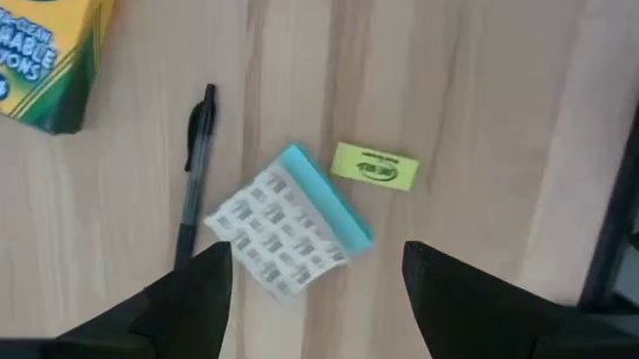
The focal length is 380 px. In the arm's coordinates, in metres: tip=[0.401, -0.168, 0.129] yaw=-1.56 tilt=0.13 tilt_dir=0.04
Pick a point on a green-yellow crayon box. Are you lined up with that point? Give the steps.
Green-yellow crayon box: at (23, 43)
Spot straight below the gripper: (304, 180)
Error right in the picture ≈ -0.148 m
Error up in the picture ≈ 0.078 m
Picture right, in the arm's axes = (cos(yaw), sin(yaw)) = (cos(-1.56), sin(-1.56)) = (0.011, -1.000)
Picture up, in the arm's axes = (-sin(yaw), cos(yaw)) = (1.000, 0.011)
Move = error right * picture right + error up * picture up = -0.148 * (0.011, -1.000) + 0.078 * (1.000, 0.011) = (0.076, 0.149) m
Target = tip + move = (0.401, -0.168) + (0.076, 0.149) = (0.477, -0.019) m
Distance to move = sqrt(0.076^2 + 0.149^2) = 0.167 m
Lined up (within 0.02 m)? 0.167 >= 0.02, so no
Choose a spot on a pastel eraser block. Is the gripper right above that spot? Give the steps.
Pastel eraser block: at (375, 167)
Spot straight below the gripper: (304, 180)
Error right in the picture ≈ 0.042 m
Error up in the picture ≈ 0.008 m
Picture right, in the arm's axes = (cos(yaw), sin(yaw)) = (cos(-1.56), sin(-1.56)) = (0.011, -1.000)
Picture up, in the arm's axes = (-sin(yaw), cos(yaw)) = (1.000, 0.011)
Move = error right * picture right + error up * picture up = 0.042 * (0.011, -1.000) + 0.008 * (1.000, 0.011) = (0.008, -0.042) m
Target = tip + move = (0.401, -0.168) + (0.008, -0.042) = (0.409, -0.210) m
Distance to move = sqrt(0.008^2 + (-0.042)^2) = 0.043 m
Lined up (within 0.02 m)? 0.043 >= 0.02, so no
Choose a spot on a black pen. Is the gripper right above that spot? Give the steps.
Black pen: at (194, 165)
Spot straight below the gripper: (304, 180)
Error right in the picture ≈ -0.067 m
Error up in the picture ≈ 0.009 m
Picture right, in the arm's axes = (cos(yaw), sin(yaw)) = (cos(-1.56), sin(-1.56)) = (0.011, -1.000)
Picture up, in the arm's axes = (-sin(yaw), cos(yaw)) = (1.000, 0.011)
Move = error right * picture right + error up * picture up = -0.067 * (0.011, -1.000) + 0.009 * (1.000, 0.011) = (0.008, 0.067) m
Target = tip + move = (0.401, -0.168) + (0.008, 0.067) = (0.409, -0.101) m
Distance to move = sqrt(0.008^2 + 0.067^2) = 0.067 m
Lined up (within 0.02 m)? 0.067 >= 0.02, so no
